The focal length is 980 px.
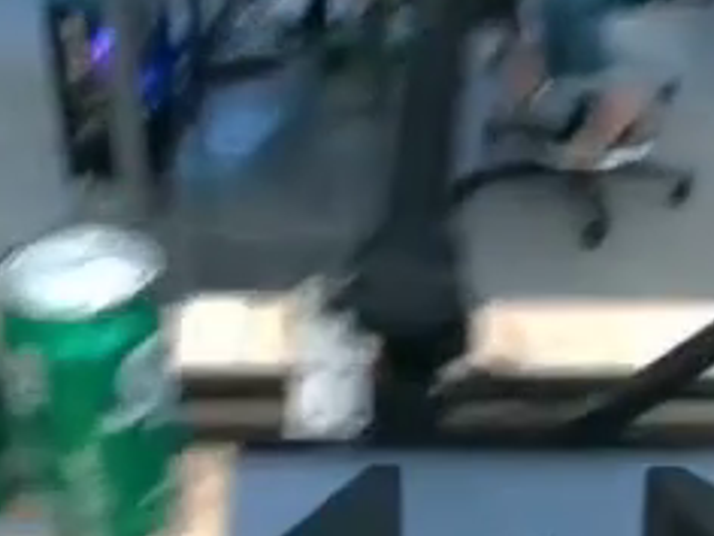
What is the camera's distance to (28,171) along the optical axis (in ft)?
8.508

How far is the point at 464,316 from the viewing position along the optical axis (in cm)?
64.4

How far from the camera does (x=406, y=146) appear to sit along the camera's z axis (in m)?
0.576

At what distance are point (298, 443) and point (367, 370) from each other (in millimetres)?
71

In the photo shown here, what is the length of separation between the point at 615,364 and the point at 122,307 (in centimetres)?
50.6

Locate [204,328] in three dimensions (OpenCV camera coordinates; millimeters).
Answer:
(-118, 49, 779)

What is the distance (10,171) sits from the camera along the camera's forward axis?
2.586 meters

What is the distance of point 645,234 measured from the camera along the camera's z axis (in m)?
2.435

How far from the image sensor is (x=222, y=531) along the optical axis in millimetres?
434

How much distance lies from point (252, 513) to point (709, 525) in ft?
1.930

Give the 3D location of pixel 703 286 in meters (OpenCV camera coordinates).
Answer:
(0.813, 0.043, 2.243)

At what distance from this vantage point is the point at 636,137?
111.08 inches

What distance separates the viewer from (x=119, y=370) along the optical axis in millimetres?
361

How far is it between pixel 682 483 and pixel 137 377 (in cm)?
29.6

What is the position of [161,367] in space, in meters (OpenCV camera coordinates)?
(-0.074, 0.039, 0.380)

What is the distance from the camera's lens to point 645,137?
285.0 cm

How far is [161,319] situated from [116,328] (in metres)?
0.022
